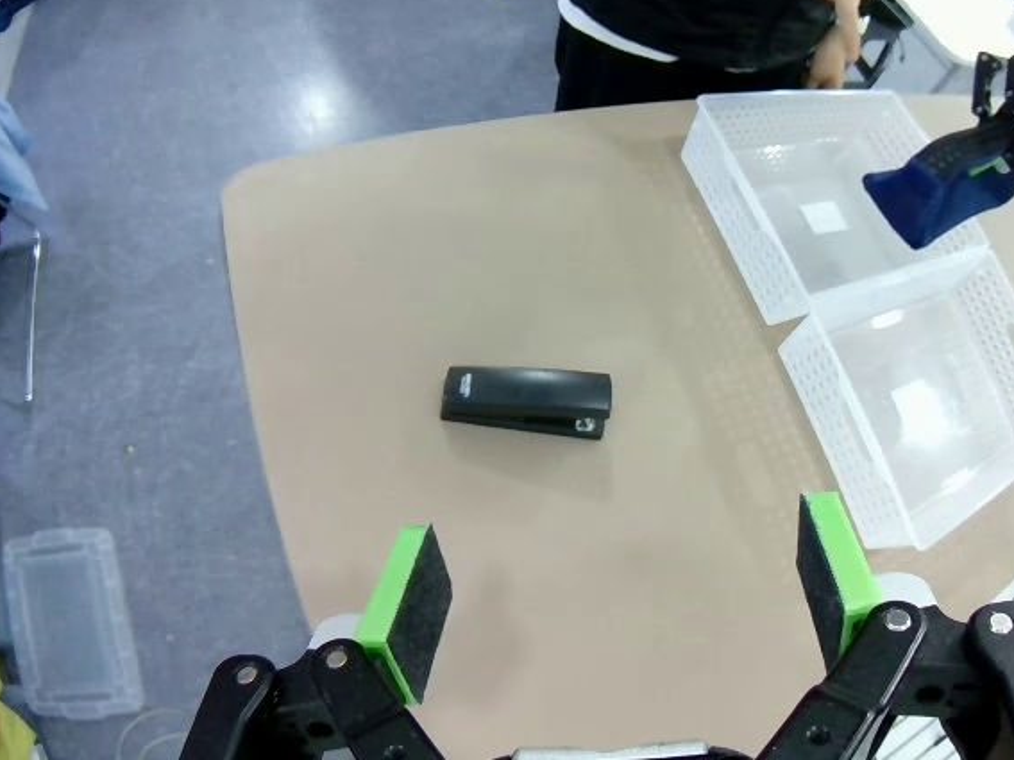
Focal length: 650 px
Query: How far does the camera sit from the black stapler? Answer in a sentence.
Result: The camera is separated from the black stapler by 42.7cm.
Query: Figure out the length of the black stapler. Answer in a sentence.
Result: Along its longest axis, the black stapler measures 11.3cm.
